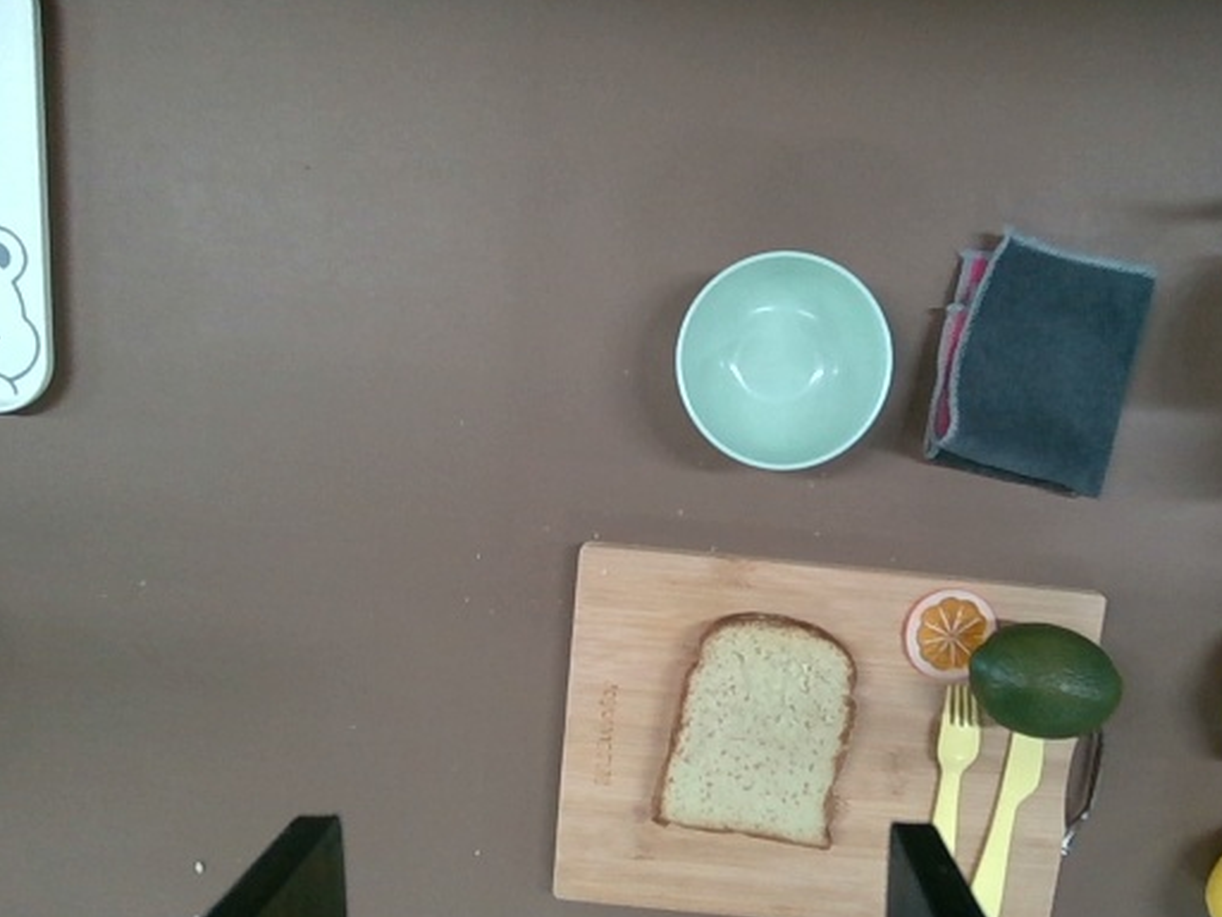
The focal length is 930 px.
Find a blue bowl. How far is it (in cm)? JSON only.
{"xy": [784, 349], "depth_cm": 55.0}
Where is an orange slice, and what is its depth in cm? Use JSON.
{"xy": [948, 624], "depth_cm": 57.1}
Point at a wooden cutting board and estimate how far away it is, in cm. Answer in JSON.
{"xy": [645, 605], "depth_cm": 57.5}
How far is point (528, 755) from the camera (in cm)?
60.4
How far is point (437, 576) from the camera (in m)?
0.586
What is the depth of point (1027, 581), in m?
0.583
